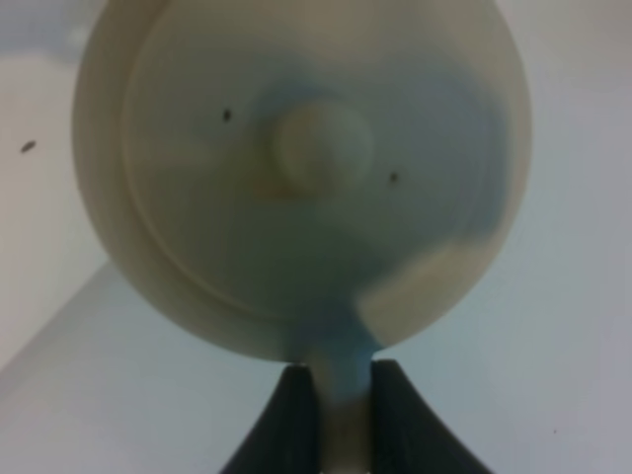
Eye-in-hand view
Operator: Does the camera see the point at (x=31, y=134) at a greater distance than the point at (x=114, y=432)? Yes or no?
Robot: No
Operator: What's the camera's distance to the point at (x=5, y=402)? [cm]
Robot: 53.2
Operator: Checking: how far is the point at (x=374, y=416) from my camera right now? [cm]
Robot: 10.3
Operator: Between the point at (x=51, y=435) and the point at (x=22, y=120), which is further from where the shot was taken?
Robot: point at (x=51, y=435)
Operator: Camera-to-point at (x=151, y=460) range? [cm]
Robot: 50.8
Operator: Could you tell me how far apart the point at (x=114, y=432) and the point at (x=5, y=402) really are? [cm]
Robot: 10.5
Operator: I'd like to know the distance between the point at (x=31, y=134) and the point at (x=51, y=435). [cm]
Robot: 36.9
